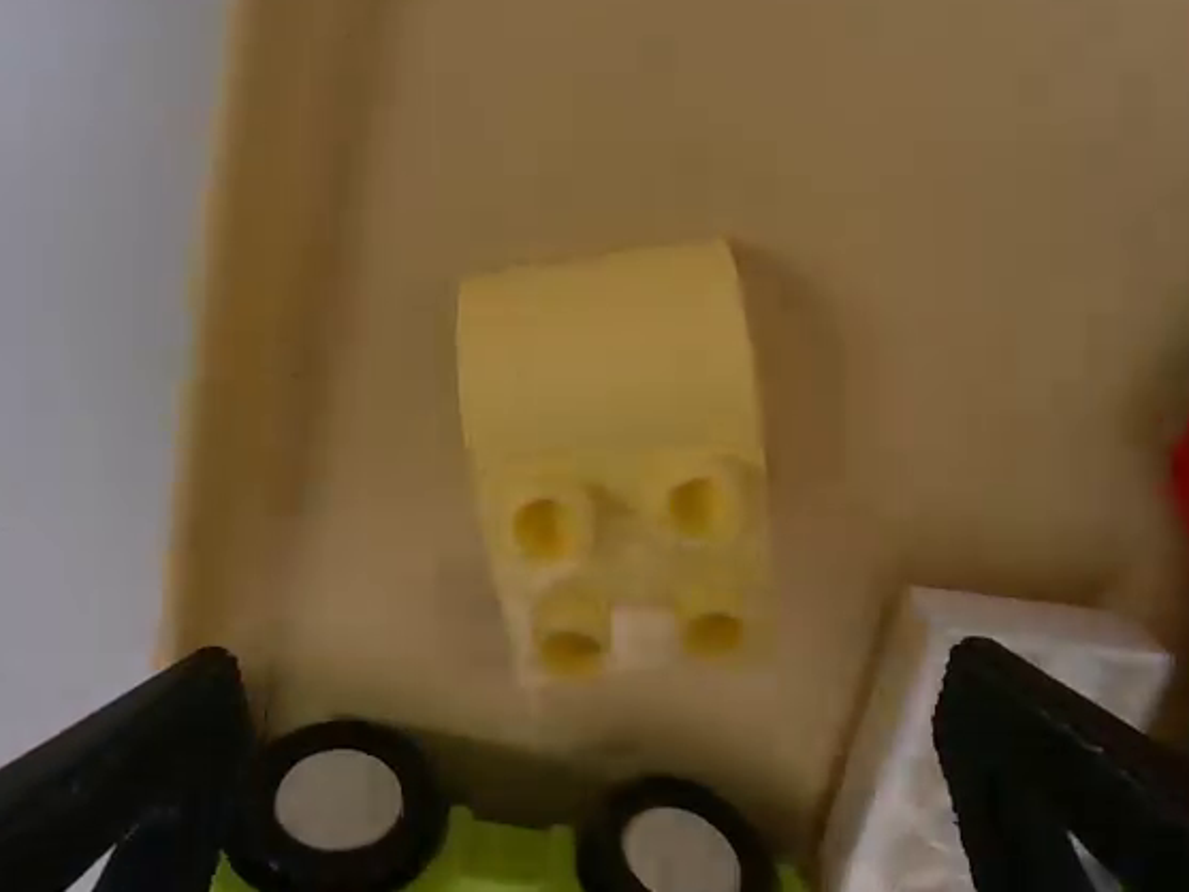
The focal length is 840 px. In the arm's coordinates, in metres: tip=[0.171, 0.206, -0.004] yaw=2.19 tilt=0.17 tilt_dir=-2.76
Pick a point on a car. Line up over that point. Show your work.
Car: at (342, 807)
Spot straight below the gripper: (592, 652)
Error right in the image ~ -0.034 m
Error up in the image ~ -0.029 m
Image right, in the arm's axes = (cos(yaw), sin(yaw)) = (cos(2.19), sin(2.19)) = (-0.580, 0.814)
Image up, in the arm's axes = (-sin(yaw), cos(yaw)) = (-0.814, -0.580)
Move = error right * image right + error up * image up = -0.034 * (-0.580, 0.814) + (-0.029) * (-0.814, -0.580) = (0.043, -0.011) m
Target = tip + move = (0.171, 0.206) + (0.043, -0.011) = (0.214, 0.195) m
Distance to move = sqrt(0.043**2 + (-0.011)**2) = 0.044 m
Lined up to begin with (within 0.02 m)? 0.044 >= 0.02, so no
